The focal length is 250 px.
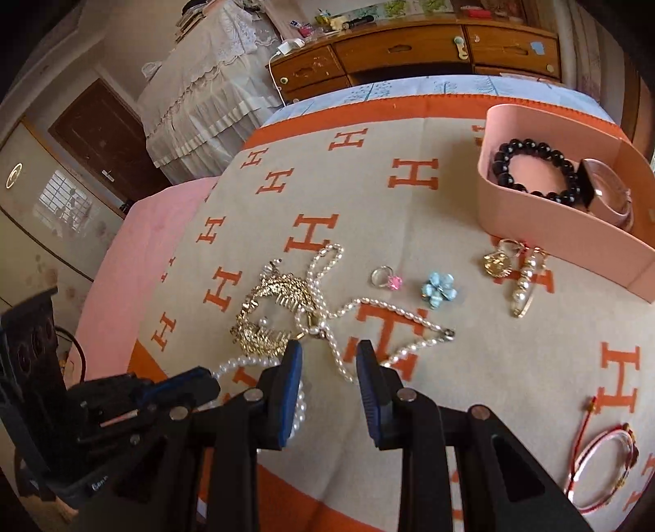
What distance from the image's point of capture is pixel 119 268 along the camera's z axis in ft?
2.972

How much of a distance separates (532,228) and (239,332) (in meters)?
0.224

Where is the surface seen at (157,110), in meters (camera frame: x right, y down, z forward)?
(-1.310, -1.312, 1.233)

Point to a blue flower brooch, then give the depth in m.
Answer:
(441, 288), 0.138 m

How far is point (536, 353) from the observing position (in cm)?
10.4

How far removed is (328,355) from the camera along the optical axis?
0.163 m

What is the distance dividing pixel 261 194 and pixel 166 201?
951 millimetres

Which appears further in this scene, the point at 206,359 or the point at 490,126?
the point at 206,359

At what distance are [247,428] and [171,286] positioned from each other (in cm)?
30.6

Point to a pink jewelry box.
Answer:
(574,228)

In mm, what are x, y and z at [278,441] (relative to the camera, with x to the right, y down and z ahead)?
(-15, 49, 64)

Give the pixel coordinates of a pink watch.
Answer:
[610, 196]

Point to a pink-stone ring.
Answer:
[387, 278]

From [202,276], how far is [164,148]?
1.982 m

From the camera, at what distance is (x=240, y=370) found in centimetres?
18.7

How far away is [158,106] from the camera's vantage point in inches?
47.19

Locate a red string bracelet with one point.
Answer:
(601,458)

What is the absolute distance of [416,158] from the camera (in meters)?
0.212

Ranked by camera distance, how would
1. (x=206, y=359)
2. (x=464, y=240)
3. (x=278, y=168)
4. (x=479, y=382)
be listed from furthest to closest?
1. (x=278, y=168)
2. (x=206, y=359)
3. (x=464, y=240)
4. (x=479, y=382)

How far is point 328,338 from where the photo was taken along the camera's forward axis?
16.6 centimetres

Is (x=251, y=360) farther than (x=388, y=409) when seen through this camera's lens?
Yes

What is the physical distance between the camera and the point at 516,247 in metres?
0.135

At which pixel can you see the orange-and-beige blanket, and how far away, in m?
(470, 368), 0.120 m
